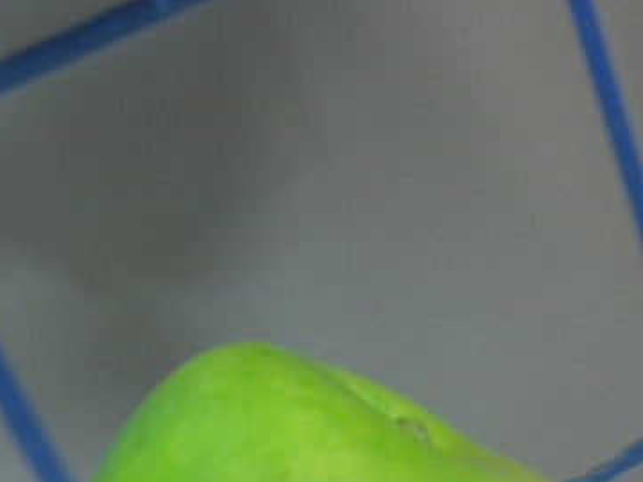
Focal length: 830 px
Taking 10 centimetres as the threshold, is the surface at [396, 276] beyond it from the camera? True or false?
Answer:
True.
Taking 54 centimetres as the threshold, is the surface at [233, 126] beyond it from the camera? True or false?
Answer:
False.
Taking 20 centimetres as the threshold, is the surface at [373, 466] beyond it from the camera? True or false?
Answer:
False.
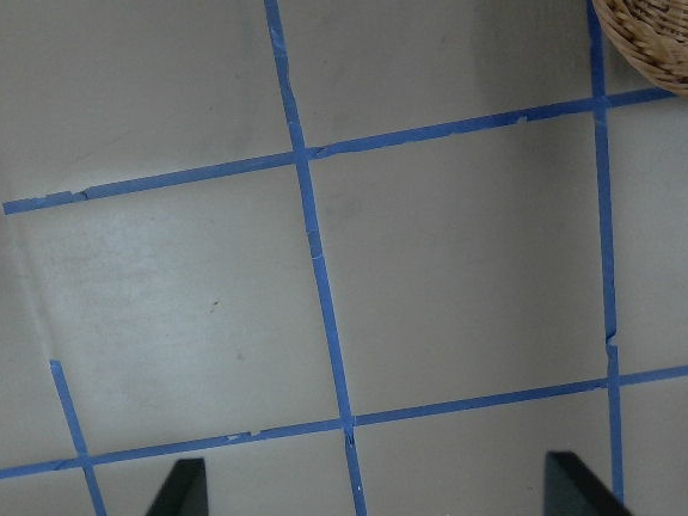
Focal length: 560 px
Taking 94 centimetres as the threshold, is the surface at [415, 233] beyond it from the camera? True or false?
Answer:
False.
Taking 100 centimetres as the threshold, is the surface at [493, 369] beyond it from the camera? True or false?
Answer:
False.
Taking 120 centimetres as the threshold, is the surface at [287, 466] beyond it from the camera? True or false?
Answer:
False.
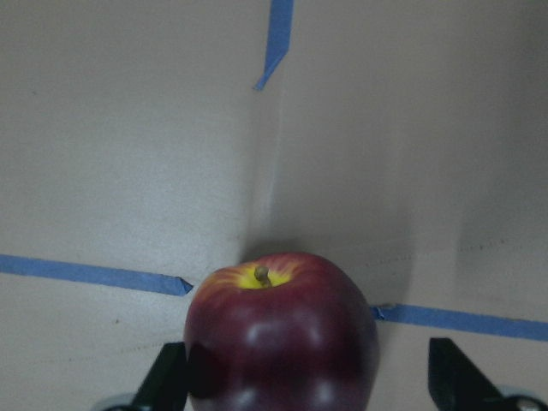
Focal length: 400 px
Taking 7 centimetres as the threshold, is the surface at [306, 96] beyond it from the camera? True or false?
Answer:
True.
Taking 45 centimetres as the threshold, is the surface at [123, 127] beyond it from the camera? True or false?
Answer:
False.
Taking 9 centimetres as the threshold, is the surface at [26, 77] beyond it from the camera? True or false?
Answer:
True.
